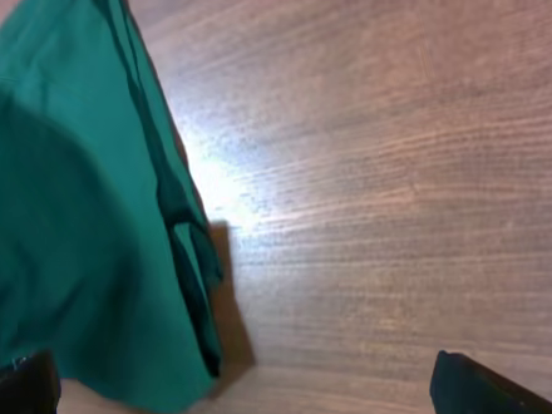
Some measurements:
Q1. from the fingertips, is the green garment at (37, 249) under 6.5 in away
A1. No

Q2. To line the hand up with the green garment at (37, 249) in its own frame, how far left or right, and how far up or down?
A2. Left 7.2 in / down 3.5 in

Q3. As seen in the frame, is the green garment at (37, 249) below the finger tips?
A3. No

